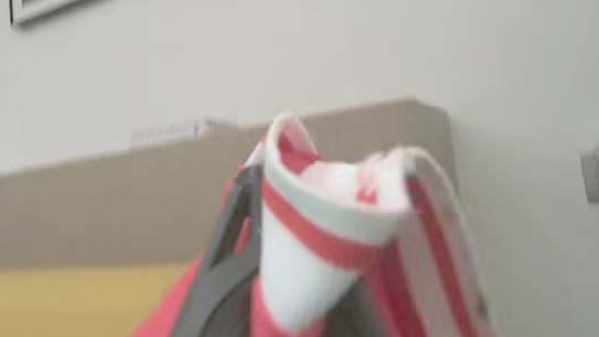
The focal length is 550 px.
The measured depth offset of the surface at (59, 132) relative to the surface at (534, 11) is 535 mm.
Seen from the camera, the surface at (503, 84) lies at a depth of 982 mm.
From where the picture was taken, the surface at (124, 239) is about 1041 mm away.
